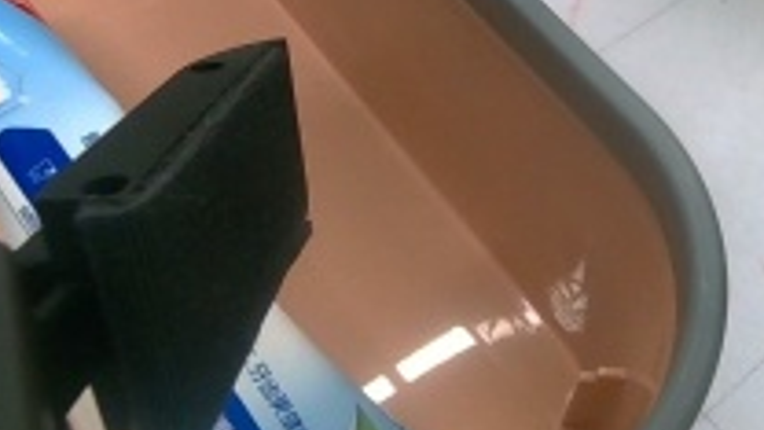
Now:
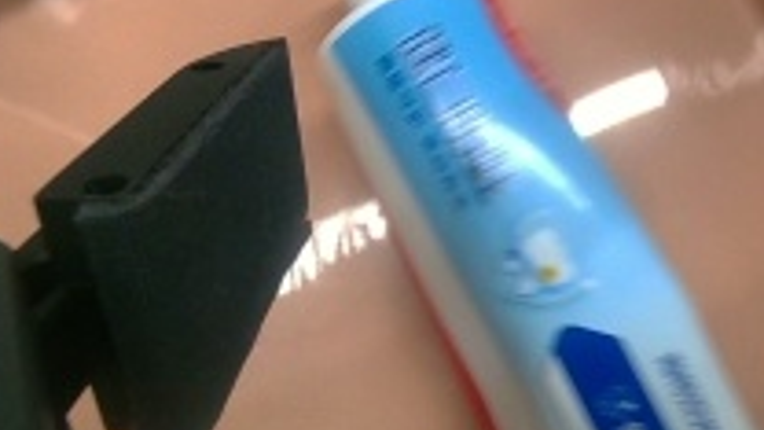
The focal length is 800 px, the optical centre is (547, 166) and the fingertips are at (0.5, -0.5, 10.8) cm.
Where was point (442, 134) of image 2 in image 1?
out of view
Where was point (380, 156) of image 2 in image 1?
out of view
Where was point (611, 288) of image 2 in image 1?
[45, 101]
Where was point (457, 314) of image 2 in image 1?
out of view
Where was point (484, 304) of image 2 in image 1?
out of view
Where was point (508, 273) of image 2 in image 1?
out of view
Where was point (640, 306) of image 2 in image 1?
[68, 107]
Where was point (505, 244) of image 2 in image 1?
out of view
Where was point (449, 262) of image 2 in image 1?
out of view
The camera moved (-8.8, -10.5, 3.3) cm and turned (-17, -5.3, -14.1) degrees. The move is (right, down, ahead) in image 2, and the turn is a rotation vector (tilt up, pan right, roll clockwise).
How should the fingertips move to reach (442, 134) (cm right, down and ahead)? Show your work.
Match in image 1: out of view, so can't triangulate
Estimated depth: about 13.1 cm
Right of the camera = (x - centre x) * depth / focal length = (442 - 547) * 13.1 / 800 = -1.7 cm
Down from the camera = (y - centre y) * depth / focal length = (134 - 166) * 13.1 / 800 = -0.5 cm
Offset = (right, down, depth) - fingertips = (-1.7, -0.5, 13.1) - (0.5, -0.5, 10.8) = (-2.2, 0.0, 2.3) cm
Between the fingers? no
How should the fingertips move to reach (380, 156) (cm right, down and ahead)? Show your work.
Match in image 1: out of view, so can't triangulate
Estimated depth: about 13.9 cm
Right of the camera = (x - centre x) * depth / focal length = (380 - 547) * 13.9 / 800 = -2.9 cm
Down from the camera = (y - centre y) * depth / focal length = (156 - 166) * 13.9 / 800 = -0.2 cm
Offset = (right, down, depth) - fingertips = (-2.9, -0.2, 13.9) - (0.5, -0.5, 10.8) = (-3.4, 0.3, 3.1) cm
Between the fingers? no
